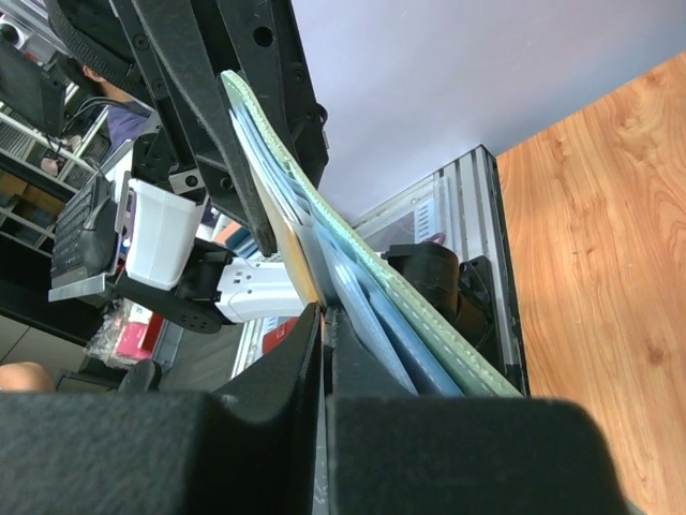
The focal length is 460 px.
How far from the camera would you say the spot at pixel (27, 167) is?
3747 millimeters
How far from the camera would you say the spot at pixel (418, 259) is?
451 millimeters
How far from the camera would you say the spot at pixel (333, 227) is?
112 millimeters
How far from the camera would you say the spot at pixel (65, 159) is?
3797 millimeters
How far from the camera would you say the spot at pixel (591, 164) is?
534 millimeters
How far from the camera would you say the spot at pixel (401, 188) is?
787 millimeters
